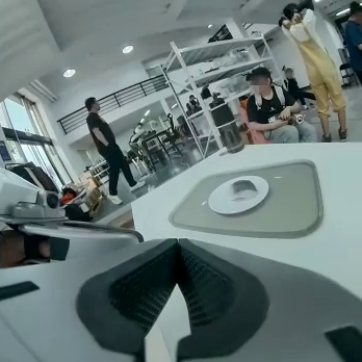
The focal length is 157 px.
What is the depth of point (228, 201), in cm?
37.6
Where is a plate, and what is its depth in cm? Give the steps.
Location: (225, 200)
Opposite edges: (210, 205), (269, 185)
Span in the image = √((269 − 210)² + (205 − 185)²) = 62 px
Actual span ≈ 15.3 cm
Depth = focal length × actual span ÷ span in the image = 157 × 15.3 ÷ 62 = 38.7 cm
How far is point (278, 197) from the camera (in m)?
0.303
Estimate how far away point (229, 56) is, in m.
2.251
